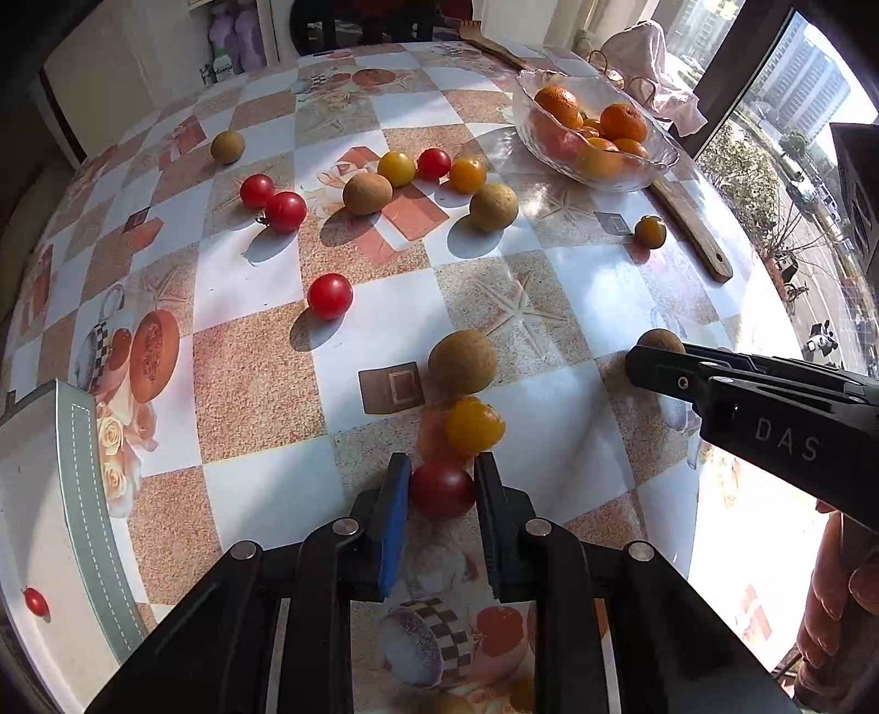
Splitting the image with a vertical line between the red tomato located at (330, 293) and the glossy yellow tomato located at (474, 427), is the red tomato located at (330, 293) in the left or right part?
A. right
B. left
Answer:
B.
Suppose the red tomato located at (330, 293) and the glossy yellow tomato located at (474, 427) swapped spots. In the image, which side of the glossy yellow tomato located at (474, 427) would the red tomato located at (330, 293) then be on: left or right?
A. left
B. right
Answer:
B.
